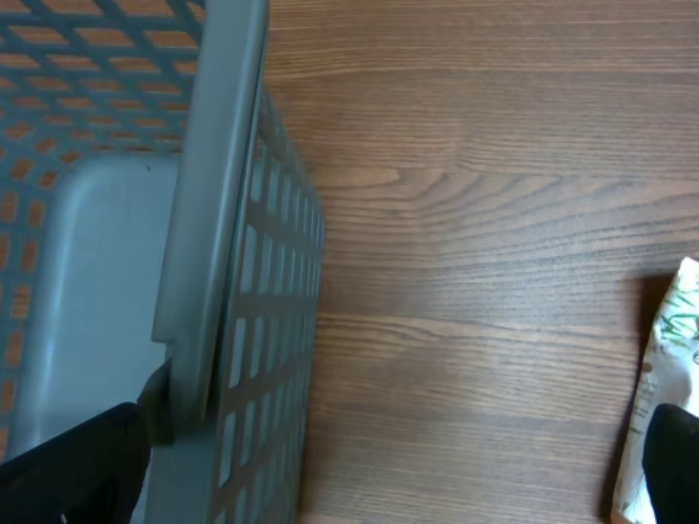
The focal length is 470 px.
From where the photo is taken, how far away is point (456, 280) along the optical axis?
377 millimetres

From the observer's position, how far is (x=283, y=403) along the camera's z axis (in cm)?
26.8

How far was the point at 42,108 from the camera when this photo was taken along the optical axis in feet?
1.098

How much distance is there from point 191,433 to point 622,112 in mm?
394

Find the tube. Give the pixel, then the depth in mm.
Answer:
(669,380), 310 mm

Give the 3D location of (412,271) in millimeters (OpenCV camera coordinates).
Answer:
(52, 8, 384)

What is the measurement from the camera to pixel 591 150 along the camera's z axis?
36.7 cm

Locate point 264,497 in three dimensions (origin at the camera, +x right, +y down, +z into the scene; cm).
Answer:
(-4.0, 11.3, 22.9)

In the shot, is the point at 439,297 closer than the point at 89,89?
No

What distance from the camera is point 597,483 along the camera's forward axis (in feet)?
1.118

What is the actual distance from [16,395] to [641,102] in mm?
555

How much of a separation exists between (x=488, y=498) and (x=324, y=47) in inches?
15.72

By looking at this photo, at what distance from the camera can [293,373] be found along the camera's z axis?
0.968 feet

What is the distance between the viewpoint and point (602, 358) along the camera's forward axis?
1.146 feet

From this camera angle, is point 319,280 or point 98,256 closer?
point 319,280

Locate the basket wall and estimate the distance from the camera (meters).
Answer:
[210, 219], 0.114 meters

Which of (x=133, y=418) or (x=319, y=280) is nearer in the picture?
(x=133, y=418)

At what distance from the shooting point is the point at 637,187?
35.7cm

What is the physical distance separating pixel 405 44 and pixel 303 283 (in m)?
0.238
